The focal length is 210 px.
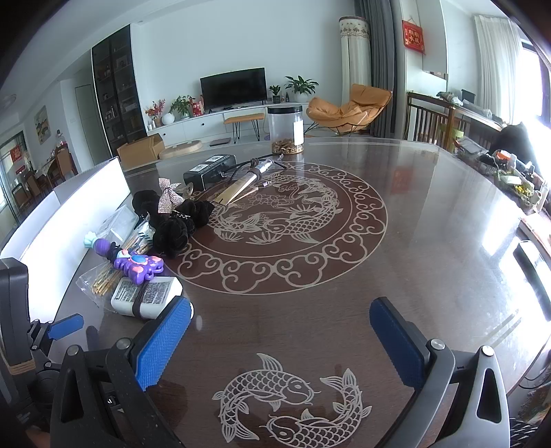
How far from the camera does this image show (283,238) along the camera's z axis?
0.26 m

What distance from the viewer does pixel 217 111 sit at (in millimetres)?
2490

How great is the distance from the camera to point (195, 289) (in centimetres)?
20.8

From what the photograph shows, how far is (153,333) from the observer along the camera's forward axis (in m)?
0.07

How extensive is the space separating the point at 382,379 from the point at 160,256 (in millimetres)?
283

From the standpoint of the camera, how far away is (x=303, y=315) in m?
0.18

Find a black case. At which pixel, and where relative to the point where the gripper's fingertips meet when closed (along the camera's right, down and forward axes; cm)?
(210, 169), offset (-13.1, -16.5, 24.5)

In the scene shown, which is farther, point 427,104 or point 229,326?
point 427,104

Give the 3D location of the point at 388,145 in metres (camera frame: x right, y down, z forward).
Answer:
(0.340, -0.281, 0.550)

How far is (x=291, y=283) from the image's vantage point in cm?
20.8

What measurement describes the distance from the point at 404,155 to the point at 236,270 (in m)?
0.54

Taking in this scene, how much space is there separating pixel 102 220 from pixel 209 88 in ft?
9.53

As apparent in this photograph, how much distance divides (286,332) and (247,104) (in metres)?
3.11

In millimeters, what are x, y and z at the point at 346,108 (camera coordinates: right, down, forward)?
(717, -1357, 1870)

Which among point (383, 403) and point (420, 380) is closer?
point (420, 380)

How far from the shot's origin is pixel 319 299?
19.0cm

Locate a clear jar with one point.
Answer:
(286, 128)

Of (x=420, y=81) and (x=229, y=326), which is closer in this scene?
(x=229, y=326)

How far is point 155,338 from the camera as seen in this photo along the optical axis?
7.0 cm
